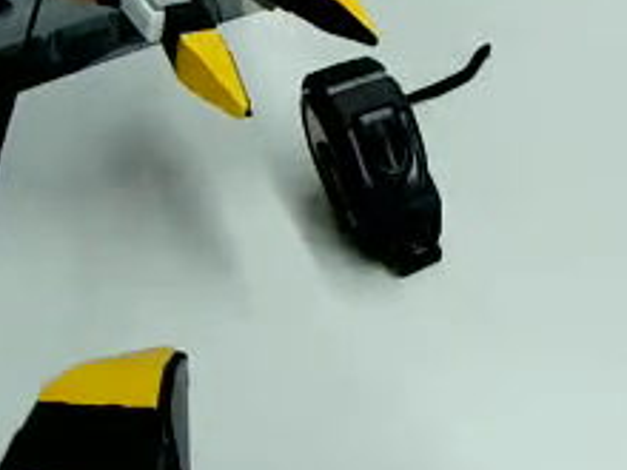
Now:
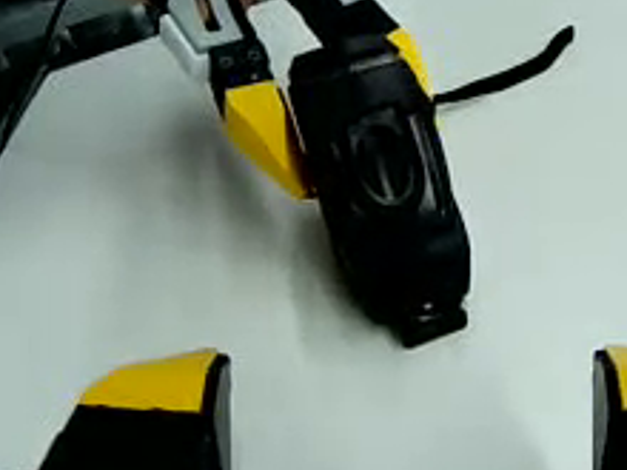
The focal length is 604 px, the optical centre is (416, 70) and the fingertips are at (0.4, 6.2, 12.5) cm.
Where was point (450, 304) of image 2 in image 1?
[428, 242]
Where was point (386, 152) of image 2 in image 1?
[391, 134]
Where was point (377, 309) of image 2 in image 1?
[375, 249]
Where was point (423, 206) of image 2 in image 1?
[411, 175]
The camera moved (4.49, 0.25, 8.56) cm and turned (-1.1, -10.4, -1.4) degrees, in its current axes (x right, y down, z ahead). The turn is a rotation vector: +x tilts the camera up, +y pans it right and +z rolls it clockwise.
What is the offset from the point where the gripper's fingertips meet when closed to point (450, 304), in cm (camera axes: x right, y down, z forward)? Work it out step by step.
In image 1: (428, 242)
Lens distortion: large, but it has little effect on this depth
With the camera's turn undone = (428, 242) rotated by (1.1, 10.4, 1.4) degrees = (535, 234)
Shift in x = 535 − 450 = 85 px
Pixels from centre = 535 − 416 = 119 px
Depth = (focal length × move right − pixels from centre × move ahead) ÷ shift = (604 × 4.49 − 119 × 8.56) ÷ 85 = (2711.96 − 1018.64) ÷ 85 = 1693.32 ÷ 85 = 19.9 cm
Right of the camera ≈ 1.2 cm
Down from the camera ≈ 8.2 cm
Offset = (right, down, depth) − fingertips = (1.2, 8.2, 19.9) − (0.4, 6.2, 12.5) = (0.8, 2.0, 7.4) cm
Between the fingers? no
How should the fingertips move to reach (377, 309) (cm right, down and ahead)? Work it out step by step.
In image 1: (375, 249)
Lens distortion: large, but it has little effect on this depth
With the camera's turn undone = (375, 249) rotated by (1.1, 10.4, 1.4) degrees = (481, 237)
Shift in x = 481 − 377 = 104 px
Pixels from centre = 481 − 416 = 65 px
Depth = (focal length × move right − pixels from centre × move ahead) ÷ shift = (604 × 4.49 − 65 × 8.56) ÷ 104 = (2711.96 − 556.4) ÷ 104 = 2155.56 ÷ 104 = 20.7 cm
Right of the camera ≈ -1.4 cm
Down from the camera ≈ 8.7 cm
Offset = (right, down, depth) − fingertips = (-1.4, 8.7, 20.7) − (0.4, 6.2, 12.5) = (-1.8, 2.5, 8.2) cm
Between the fingers? no
